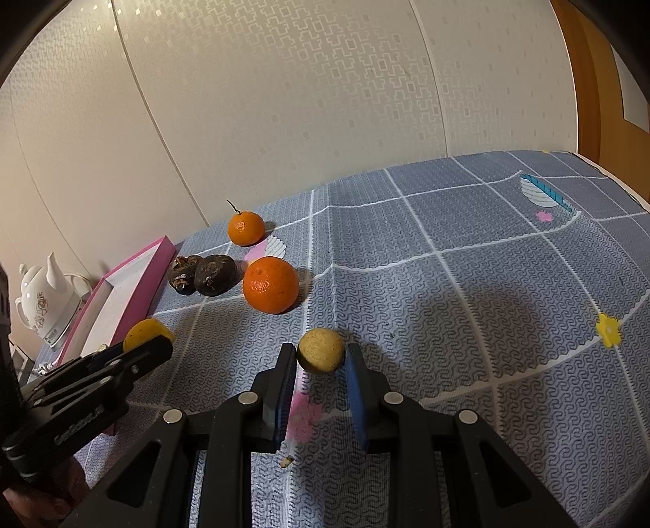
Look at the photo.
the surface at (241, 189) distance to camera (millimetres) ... 334
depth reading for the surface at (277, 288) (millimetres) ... 158
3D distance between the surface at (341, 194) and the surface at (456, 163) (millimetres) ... 169
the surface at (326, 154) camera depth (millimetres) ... 305
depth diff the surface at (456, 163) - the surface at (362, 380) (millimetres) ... 185
